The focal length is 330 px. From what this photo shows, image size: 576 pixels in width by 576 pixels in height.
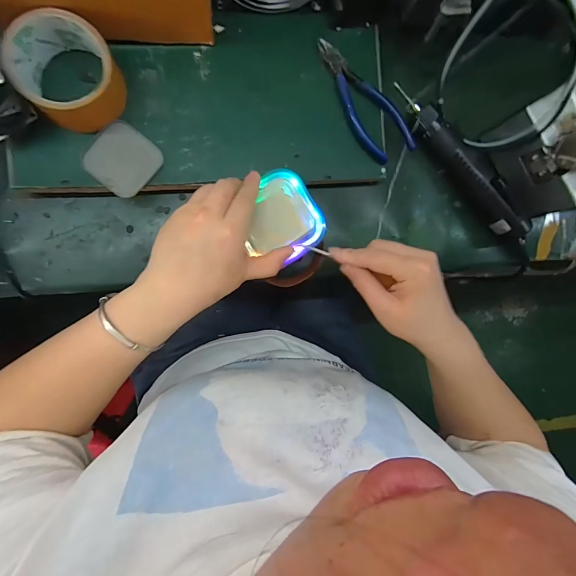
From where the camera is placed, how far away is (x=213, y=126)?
362 millimetres

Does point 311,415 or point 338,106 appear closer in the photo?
point 311,415

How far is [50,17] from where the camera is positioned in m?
0.30

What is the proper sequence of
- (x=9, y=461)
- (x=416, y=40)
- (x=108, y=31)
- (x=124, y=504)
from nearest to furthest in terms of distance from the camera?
(x=124, y=504), (x=9, y=461), (x=108, y=31), (x=416, y=40)

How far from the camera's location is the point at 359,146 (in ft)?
1.27

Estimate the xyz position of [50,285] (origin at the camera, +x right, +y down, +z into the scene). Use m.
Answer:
(-0.261, -0.003, 0.365)

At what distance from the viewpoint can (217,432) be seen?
26.1 centimetres

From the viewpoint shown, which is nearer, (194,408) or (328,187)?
(194,408)

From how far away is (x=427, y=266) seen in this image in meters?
0.29

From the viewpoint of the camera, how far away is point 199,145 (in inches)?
14.15

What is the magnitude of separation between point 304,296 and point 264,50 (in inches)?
13.16

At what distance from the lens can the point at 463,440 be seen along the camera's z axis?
37.3cm

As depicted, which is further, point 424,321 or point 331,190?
point 331,190

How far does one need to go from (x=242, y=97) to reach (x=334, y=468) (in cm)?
37.7

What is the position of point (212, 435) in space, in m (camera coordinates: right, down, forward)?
(-0.059, 0.115, 0.259)

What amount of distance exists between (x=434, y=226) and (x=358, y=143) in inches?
5.57

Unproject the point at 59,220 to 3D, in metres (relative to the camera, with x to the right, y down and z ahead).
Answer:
(-0.251, -0.074, 0.365)

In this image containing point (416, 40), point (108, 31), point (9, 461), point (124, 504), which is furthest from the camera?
point (416, 40)

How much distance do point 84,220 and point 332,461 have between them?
0.35 m

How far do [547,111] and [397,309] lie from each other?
0.26 m

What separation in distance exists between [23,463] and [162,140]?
12.26 inches

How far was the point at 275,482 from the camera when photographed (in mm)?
240

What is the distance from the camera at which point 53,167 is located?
335mm
